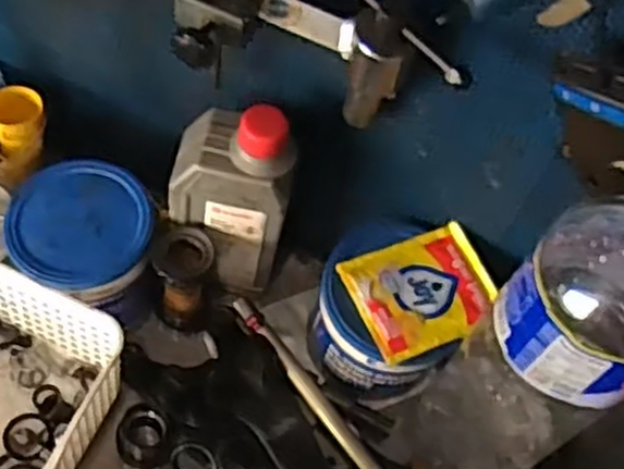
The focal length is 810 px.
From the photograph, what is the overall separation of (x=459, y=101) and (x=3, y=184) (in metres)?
0.32

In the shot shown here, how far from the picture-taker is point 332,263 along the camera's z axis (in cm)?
56.4

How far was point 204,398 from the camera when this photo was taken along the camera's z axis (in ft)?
1.84

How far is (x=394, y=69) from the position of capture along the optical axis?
473 mm

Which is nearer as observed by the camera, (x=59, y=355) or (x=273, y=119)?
(x=273, y=119)

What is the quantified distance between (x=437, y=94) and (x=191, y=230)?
0.604 ft

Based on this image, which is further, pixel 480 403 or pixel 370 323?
pixel 480 403

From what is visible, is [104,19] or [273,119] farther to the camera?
[104,19]

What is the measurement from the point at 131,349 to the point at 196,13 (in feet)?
0.82

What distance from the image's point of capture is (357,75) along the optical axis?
0.48 metres

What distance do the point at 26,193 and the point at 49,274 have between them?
6.9 cm

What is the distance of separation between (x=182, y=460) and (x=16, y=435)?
0.391ft

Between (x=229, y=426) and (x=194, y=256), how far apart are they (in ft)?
0.40

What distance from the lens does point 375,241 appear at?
1.877 feet

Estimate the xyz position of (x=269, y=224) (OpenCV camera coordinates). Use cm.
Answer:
(-2.9, -0.6, 55.7)

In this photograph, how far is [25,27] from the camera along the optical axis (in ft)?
1.94

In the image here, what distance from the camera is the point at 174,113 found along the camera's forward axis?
24.79 inches

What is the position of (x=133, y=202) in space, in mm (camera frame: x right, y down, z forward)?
(-125, -22, 564)

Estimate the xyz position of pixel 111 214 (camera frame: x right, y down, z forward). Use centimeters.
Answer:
(-14.0, -1.4, 56.0)

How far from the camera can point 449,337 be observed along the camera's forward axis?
21.62 inches

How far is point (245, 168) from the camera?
0.52 m
